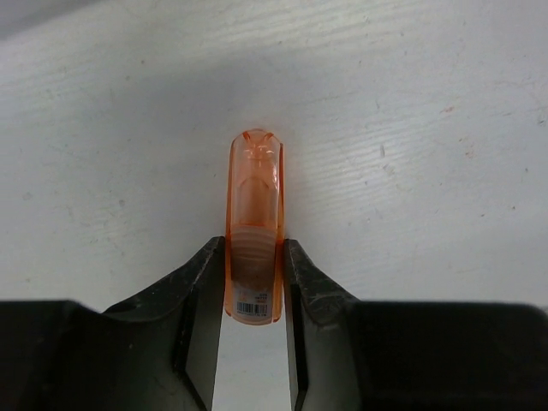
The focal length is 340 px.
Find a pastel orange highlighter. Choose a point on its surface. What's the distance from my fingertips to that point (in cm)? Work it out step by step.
Where the fingertips would meet: at (255, 246), depth ≈ 14.9 cm
Pastel orange highlighter: at (253, 267), depth ≈ 13.7 cm
Forward = object depth - fingertip depth = 13.7 - 14.9 = -1.2 cm
Right of the fingertips ≈ 0.0 cm
Down from the fingertips ≈ 0.7 cm
Total distance = sqrt(forward^2 + right^2 + down^2) = sqrt((-1.2)^2 + 0.0^2 + 0.7^2) = 1.4 cm
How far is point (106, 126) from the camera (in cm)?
13.4
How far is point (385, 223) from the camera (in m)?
0.15
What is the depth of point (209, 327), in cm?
10.5
